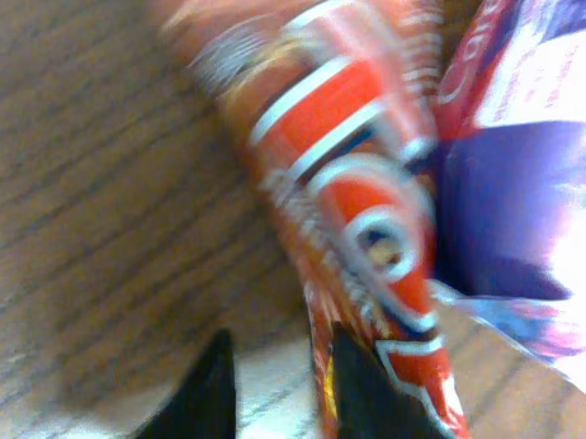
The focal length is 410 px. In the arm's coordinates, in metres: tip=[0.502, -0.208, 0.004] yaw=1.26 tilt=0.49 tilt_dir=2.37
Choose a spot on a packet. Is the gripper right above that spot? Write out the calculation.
Packet: at (558, 98)
Going straight down, the gripper lands at: (264, 353)
Error right in the image ≈ 0.036 m
Error up in the image ≈ 0.052 m
Image right, in the arm's axes = (cos(yaw), sin(yaw)) = (cos(1.26), sin(1.26)) = (0.306, 0.952)
Image up, in the arm's axes = (-sin(yaw), cos(yaw)) = (-0.952, 0.306)
Move = error right × image right + error up × image up = 0.036 × (0.306, 0.952) + 0.052 × (-0.952, 0.306) = (-0.038, 0.050) m
New position = tip + move = (0.502, -0.208) + (-0.038, 0.050) = (0.464, -0.158) m
Length of the move = √((-0.038)² + 0.050²) = 0.063 m
Lined up (within 0.02 m)? 0.063 ≥ 0.02, so no
